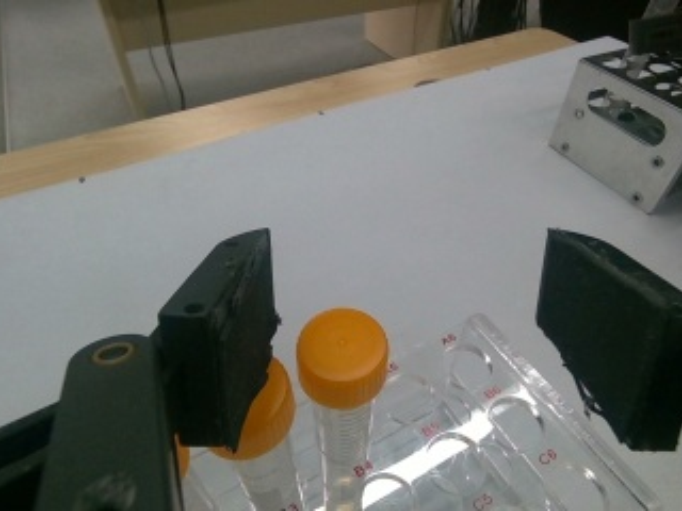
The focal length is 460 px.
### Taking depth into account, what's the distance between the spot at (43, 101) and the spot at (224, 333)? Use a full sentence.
The distance of the spot at (43, 101) from the spot at (224, 333) is about 219.1 centimeters.

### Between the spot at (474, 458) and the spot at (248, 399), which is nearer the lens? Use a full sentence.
Between the spot at (248, 399) and the spot at (474, 458), the lens is nearest to the spot at (248, 399).

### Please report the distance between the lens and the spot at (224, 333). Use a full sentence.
From the lens, the spot at (224, 333) is about 7.2 centimeters away.

